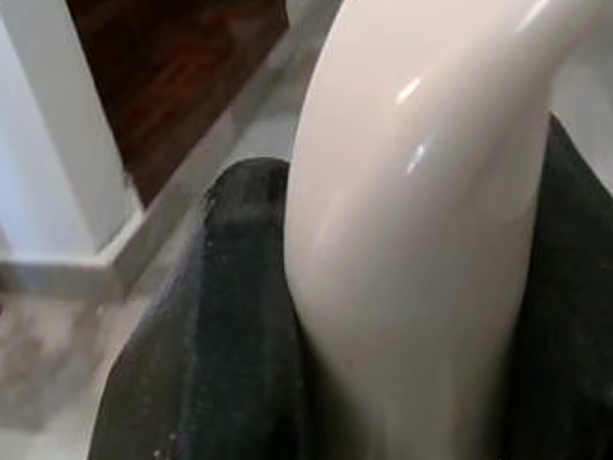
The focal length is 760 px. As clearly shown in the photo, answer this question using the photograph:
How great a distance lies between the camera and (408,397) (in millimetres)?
65

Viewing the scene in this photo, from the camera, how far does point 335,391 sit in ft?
0.215

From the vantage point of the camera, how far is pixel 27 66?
3.430 feet

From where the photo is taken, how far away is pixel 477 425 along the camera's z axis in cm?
7.0

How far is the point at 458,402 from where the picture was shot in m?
0.067

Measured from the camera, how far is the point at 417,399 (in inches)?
2.57
